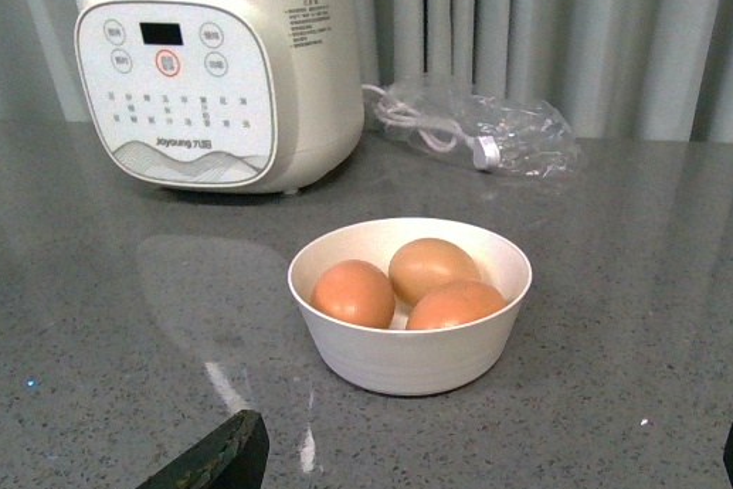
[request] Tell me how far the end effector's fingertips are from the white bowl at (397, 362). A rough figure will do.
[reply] Distance is 14 centimeters.
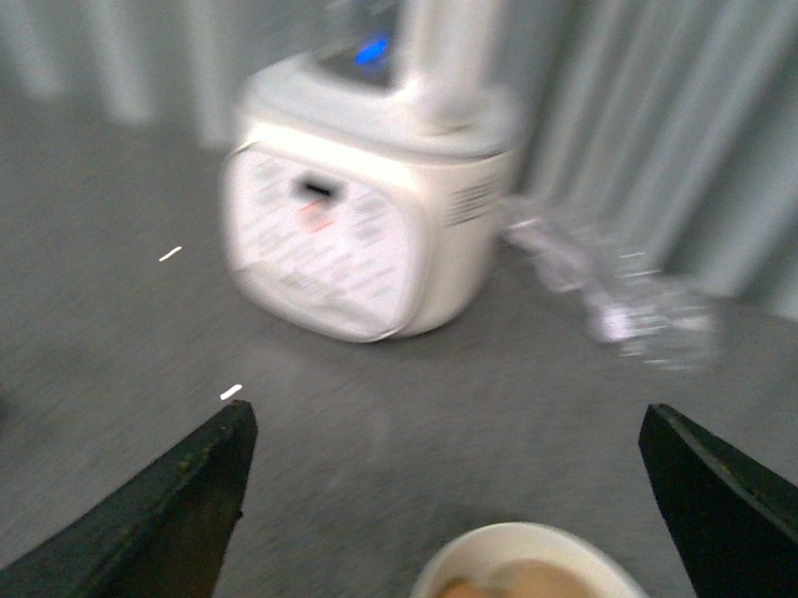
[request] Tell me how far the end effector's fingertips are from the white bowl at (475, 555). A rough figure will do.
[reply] Distance is 19 centimeters.
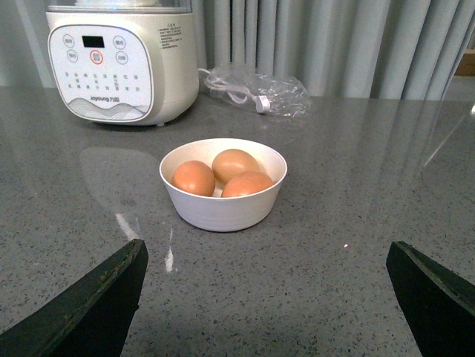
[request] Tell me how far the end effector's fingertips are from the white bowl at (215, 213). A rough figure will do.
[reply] Distance is 14 centimeters.
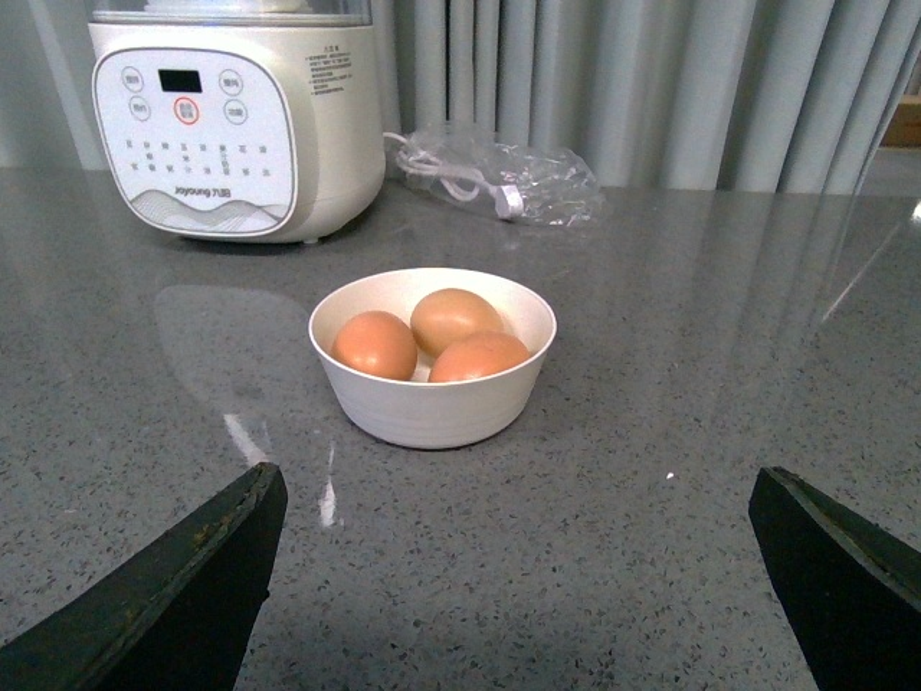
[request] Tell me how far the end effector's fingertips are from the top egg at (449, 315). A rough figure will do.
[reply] Distance is 20 centimeters.
